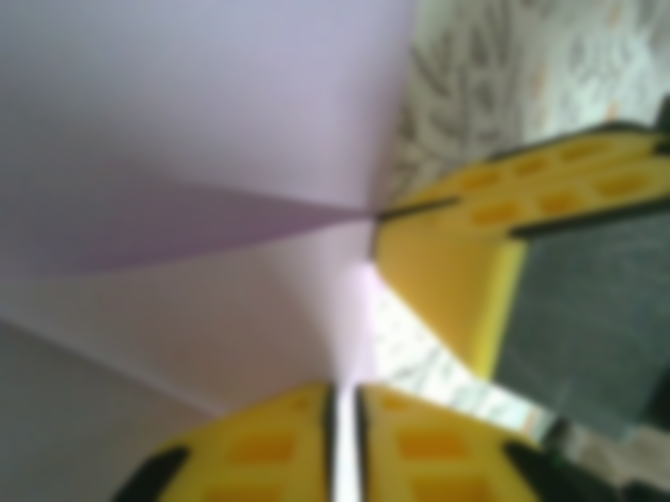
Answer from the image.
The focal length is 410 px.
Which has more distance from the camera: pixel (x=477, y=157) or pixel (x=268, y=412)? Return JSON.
{"result": "pixel (x=477, y=157)"}

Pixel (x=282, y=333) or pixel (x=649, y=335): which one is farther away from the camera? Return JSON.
{"result": "pixel (x=282, y=333)"}

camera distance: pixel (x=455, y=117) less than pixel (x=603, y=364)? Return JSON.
{"result": false}

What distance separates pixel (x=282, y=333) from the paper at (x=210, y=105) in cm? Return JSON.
{"result_cm": 5.5}

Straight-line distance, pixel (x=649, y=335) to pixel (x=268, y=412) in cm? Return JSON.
{"result_cm": 7.2}

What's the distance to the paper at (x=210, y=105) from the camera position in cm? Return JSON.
{"result_cm": 7.0}

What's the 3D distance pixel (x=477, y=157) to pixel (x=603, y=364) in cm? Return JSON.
{"result_cm": 8.5}

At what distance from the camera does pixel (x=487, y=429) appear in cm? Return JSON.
{"result_cm": 6.8}

